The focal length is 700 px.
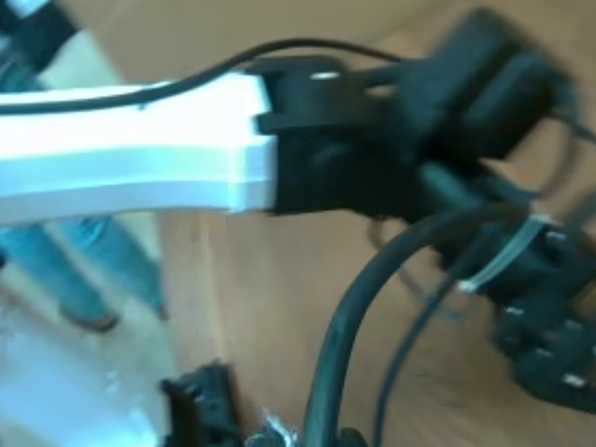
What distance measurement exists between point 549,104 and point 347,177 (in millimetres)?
111

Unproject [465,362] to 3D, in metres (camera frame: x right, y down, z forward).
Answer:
(0.153, 0.126, 0.631)

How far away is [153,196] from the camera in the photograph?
1.139ft

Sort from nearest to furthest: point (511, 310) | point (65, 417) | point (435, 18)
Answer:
1. point (511, 310)
2. point (65, 417)
3. point (435, 18)

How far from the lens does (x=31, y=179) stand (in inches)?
12.93

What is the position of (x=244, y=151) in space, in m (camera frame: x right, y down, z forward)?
(-0.025, -0.034, 0.332)

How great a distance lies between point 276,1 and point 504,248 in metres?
0.67

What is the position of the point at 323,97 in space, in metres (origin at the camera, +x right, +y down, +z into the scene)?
(0.013, -0.064, 0.353)

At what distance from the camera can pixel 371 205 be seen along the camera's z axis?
1.207 feet

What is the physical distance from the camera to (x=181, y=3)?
3.027ft

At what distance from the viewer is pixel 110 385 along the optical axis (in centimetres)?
47.7

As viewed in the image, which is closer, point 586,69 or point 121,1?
point 586,69

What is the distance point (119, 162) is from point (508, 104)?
19.5cm

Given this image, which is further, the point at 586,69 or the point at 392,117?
the point at 586,69

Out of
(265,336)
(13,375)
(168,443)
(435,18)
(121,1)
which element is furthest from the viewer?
(435,18)

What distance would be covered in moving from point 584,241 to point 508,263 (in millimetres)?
52

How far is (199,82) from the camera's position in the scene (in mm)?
358

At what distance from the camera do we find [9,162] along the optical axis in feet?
1.05

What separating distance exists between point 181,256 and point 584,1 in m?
0.61

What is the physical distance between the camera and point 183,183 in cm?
34.4

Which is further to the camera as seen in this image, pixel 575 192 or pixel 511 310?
pixel 575 192

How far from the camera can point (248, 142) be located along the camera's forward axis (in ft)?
1.08
